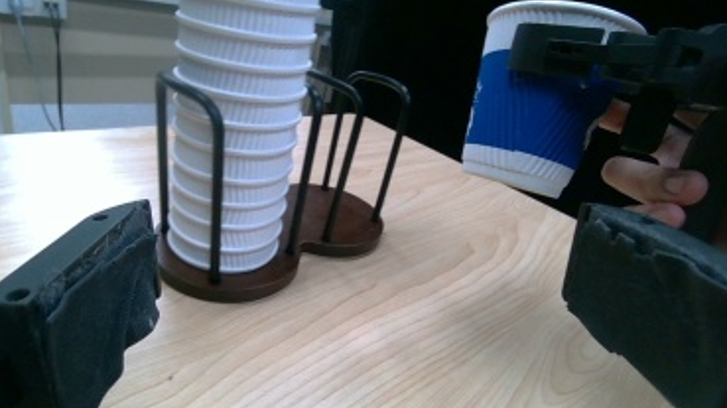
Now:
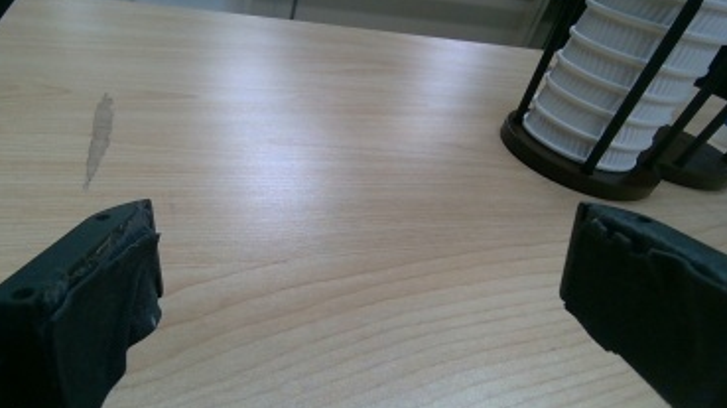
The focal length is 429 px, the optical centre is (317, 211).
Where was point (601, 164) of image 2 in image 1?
[233, 268]
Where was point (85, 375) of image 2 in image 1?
on the gripper
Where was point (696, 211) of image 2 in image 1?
[334, 286]
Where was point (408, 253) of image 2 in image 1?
out of view
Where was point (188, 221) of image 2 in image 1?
out of view
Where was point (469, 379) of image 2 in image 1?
out of view
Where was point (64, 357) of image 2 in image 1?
on the gripper
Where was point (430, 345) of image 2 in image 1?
out of view
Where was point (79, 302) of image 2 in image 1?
on the gripper
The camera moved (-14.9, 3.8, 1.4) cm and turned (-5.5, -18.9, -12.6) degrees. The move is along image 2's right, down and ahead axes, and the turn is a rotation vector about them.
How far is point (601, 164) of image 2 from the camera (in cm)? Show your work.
Match in image 1: (233, 268)
Lens distortion: small
With the camera's turn undone = (233, 268) rotated by (5.5, 18.9, 12.6) degrees = (369, 222)
Shift in x = 369 − 601 = -232 px
Pixels from centre = 369 − 317 = 52 px
Depth = (focal length × move right − pixels from centre × move ahead) / shift = (429 × (-14.9) − 52 × 1.4) / (-232) = (-6392.1 − 72.8) / (-232) = -6464.9 / (-232) = 27.9 cm
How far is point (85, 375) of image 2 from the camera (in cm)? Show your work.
Match in image 1: it moves with the camera, so can't triangulate
Depth ≈ 6.5 cm
